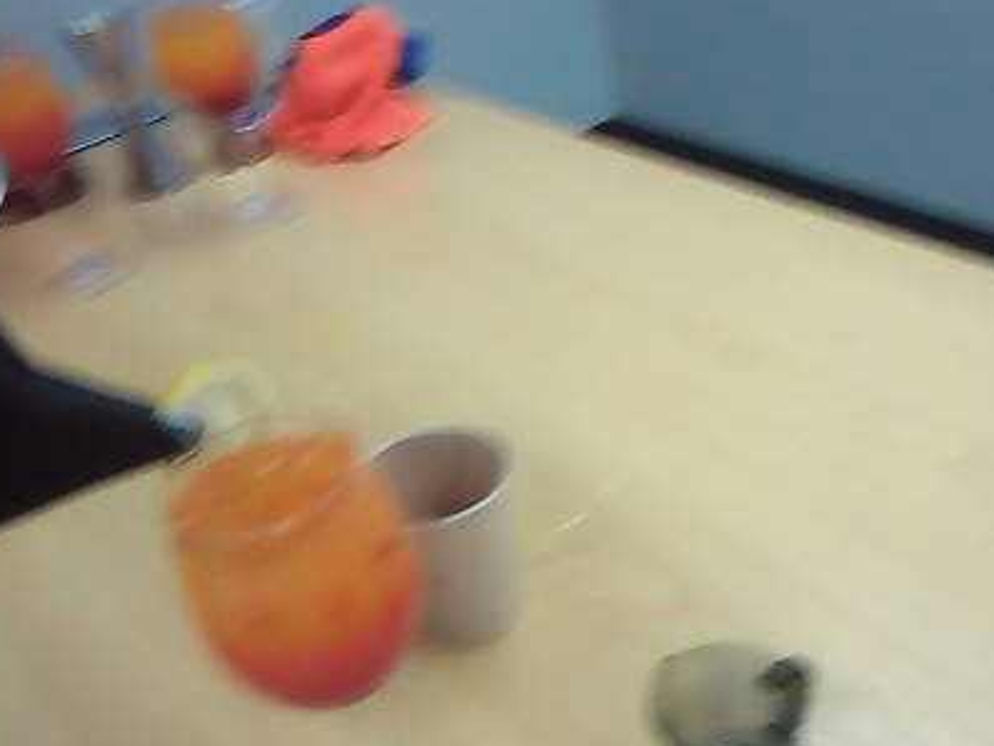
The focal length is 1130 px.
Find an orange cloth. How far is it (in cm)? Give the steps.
Pixel: (340, 106)
Endpoints: (268, 131), (398, 66)
Apparent size = √((398 - 268)² + (131 - 66)²) = 145 px
Real size ≈ 14.6 cm
Depth = focal length · real size / apparent size = 1130 · 14.6 / 145 = 113.8 cm
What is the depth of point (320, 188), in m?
1.06
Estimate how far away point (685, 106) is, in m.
2.59
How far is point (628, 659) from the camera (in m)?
0.55
